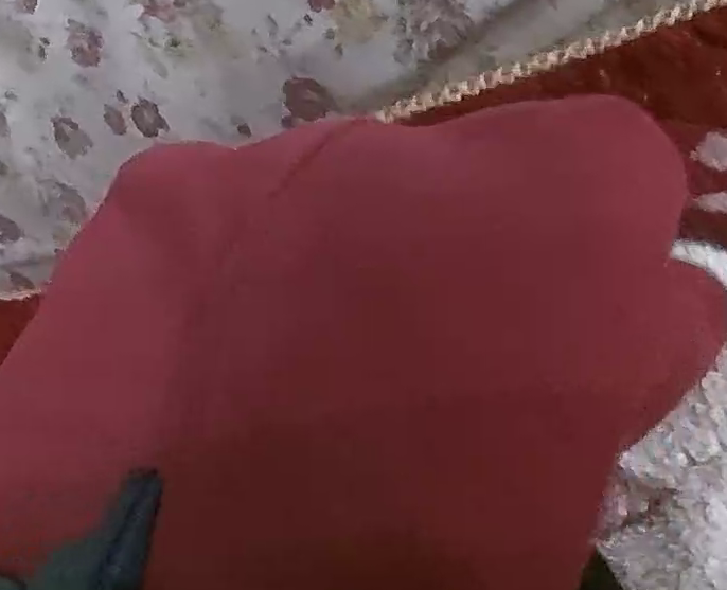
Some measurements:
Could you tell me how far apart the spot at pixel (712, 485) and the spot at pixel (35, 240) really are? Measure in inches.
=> Just about 17.0 in.
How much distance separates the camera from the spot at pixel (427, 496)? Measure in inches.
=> 3.9 in.
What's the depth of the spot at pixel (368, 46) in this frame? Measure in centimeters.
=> 27.0 cm from the camera.
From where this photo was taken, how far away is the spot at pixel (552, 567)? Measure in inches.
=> That's 3.5 in.
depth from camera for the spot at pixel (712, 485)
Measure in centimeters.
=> The depth is 10.8 cm.
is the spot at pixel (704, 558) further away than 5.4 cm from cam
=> Yes
